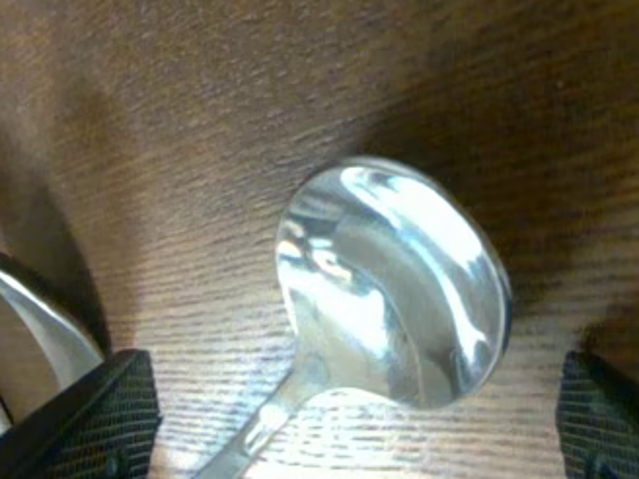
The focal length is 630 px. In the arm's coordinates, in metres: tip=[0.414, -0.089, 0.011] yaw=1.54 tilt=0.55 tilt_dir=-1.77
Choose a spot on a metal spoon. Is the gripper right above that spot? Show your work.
Metal spoon: at (392, 279)
Going straight down, the gripper lands at: (376, 352)
Error right in the picture ≈ 0.003 m
Error up in the picture ≈ 0.015 m
Picture right, in the arm's axes = (cos(yaw), sin(yaw)) = (cos(1.54), sin(1.54)) = (0.031, 1.000)
Picture up, in the arm's axes = (-sin(yaw), cos(yaw)) = (-1.000, 0.031)
Move = error right × picture right + error up × picture up = 0.003 × (0.031, 1.000) + 0.015 × (-1.000, 0.031) = (-0.015, 0.003) m
New position = tip + move = (0.414, -0.089) + (-0.015, 0.003) = (0.399, -0.086) m
Length of the move = √((-0.015)² + 0.003²) = 0.015 m
Lined up (within 0.02 m)? 0.015 < 0.02, so yes
